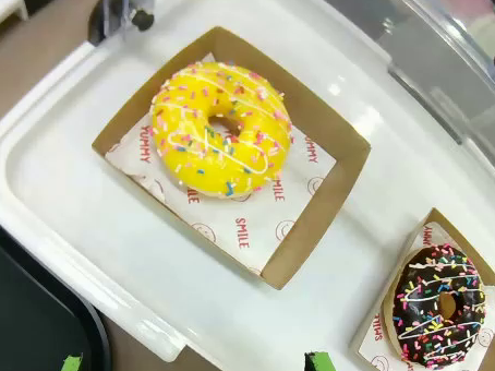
Is the tray at (83, 218) found to the left or right of the donut at (220, 165) in this wrist-cam image? Answer: left
Is the brown cardboard box at (313, 116) found to the left or right of the donut at (220, 165) in this wrist-cam image? Answer: right
With the tray at (83, 218) as the fixed target, is the brown cardboard box at (313, 116) moved down or up in the image? Answer: down
Does the donut at (220, 165) measure wider than 17 cm? Answer: no
